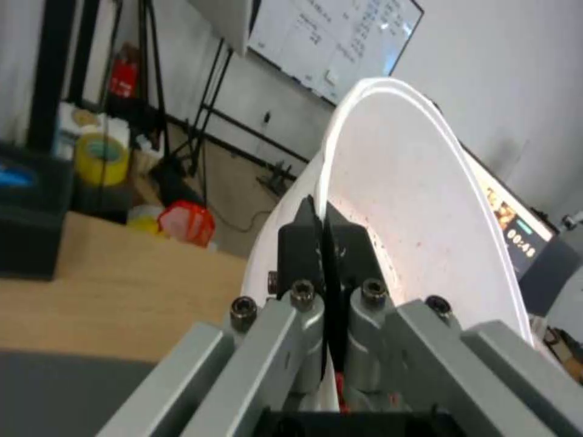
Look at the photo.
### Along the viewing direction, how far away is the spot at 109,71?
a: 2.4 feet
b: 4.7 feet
b

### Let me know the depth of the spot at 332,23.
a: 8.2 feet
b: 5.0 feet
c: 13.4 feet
a

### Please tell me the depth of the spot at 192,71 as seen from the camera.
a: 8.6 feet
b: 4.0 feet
a

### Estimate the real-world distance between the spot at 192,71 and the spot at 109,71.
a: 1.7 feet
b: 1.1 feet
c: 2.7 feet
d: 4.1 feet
d

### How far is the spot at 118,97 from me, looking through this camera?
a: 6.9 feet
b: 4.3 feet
a

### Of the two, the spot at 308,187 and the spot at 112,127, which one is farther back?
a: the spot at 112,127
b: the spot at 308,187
a

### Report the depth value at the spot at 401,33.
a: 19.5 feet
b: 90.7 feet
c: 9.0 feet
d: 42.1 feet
c

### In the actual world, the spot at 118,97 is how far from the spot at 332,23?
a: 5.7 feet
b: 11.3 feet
a

